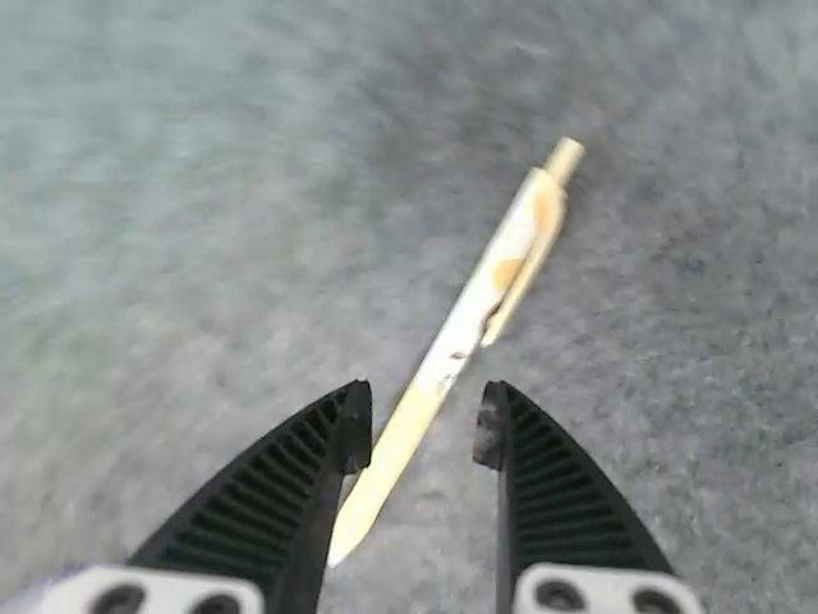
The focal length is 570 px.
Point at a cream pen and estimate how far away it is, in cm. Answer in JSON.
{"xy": [492, 299], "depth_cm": 17.5}
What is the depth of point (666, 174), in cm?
16.3
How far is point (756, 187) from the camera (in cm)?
15.9
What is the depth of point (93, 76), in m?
0.191
